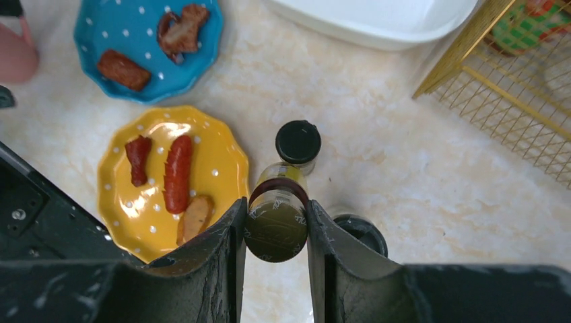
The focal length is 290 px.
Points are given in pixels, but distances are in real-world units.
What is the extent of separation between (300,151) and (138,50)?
0.911 feet

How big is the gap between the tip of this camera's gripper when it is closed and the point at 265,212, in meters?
0.030

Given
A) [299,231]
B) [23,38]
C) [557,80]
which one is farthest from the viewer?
[23,38]

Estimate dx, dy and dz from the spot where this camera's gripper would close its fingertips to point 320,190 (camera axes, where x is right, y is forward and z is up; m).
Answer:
(0.047, 0.212, -0.013)

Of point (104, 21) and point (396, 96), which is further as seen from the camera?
point (104, 21)

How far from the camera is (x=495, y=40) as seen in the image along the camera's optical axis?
0.299 meters

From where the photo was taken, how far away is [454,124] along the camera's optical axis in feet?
1.159

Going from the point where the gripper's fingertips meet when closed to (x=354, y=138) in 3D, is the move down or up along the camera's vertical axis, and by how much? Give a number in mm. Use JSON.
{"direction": "up", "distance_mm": 52}

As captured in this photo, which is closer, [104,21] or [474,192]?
[474,192]

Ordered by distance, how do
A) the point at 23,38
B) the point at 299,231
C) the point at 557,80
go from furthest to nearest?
the point at 23,38, the point at 557,80, the point at 299,231

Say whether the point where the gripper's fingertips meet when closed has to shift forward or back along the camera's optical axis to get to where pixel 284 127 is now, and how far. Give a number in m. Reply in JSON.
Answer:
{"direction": "forward", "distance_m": 0.118}

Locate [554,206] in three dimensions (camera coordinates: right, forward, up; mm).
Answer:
(316, 338, -51)

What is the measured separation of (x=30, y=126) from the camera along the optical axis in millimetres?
398

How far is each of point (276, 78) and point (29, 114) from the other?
0.347m

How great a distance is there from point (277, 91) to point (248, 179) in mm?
120

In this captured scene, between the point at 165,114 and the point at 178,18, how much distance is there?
11.9 centimetres

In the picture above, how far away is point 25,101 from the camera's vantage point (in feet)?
1.315

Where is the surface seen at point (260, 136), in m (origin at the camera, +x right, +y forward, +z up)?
(-0.031, 0.371, 0.034)

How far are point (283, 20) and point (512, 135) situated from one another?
31.7 centimetres

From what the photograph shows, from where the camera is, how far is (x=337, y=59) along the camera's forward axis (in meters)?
0.370

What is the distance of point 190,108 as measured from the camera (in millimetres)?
356

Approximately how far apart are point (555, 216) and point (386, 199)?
195 millimetres

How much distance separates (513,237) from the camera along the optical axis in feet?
1.114

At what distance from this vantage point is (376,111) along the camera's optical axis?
14.25 inches

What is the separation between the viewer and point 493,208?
344 millimetres

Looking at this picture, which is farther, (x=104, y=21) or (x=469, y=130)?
(x=104, y=21)

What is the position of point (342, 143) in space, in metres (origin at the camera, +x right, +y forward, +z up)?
(0.071, 0.363, 0.025)
